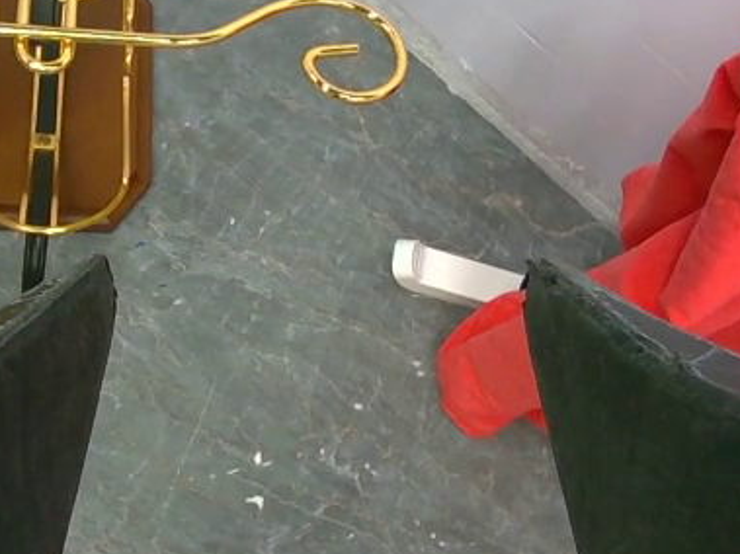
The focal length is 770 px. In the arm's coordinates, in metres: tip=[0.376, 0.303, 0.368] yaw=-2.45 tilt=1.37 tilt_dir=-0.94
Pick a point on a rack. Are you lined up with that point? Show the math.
Rack: at (41, 38)
Where the gripper would land if lowered vertically: (137, 485)
Gap right in the picture ≈ -0.067 m
Gap up in the picture ≈ 0.101 m
Picture right, in the arm's axes = (cos(yaw), sin(yaw)) = (cos(-2.45), sin(-2.45)) = (-0.770, -0.638)
Picture up, in the arm's axes = (-sin(yaw), cos(yaw)) = (0.638, -0.770)
Move = gap right · picture right + gap up · picture up = -0.067 · (-0.770, -0.638) + 0.101 · (0.638, -0.770) = (0.116, -0.035) m
Target = tip + move = (0.376, 0.303) + (0.116, -0.035) = (0.492, 0.268) m
Length of the move = √(0.116² + (-0.035)²) = 0.121 m
Lined up (within 0.02 m)? 0.121 ≥ 0.02, so no
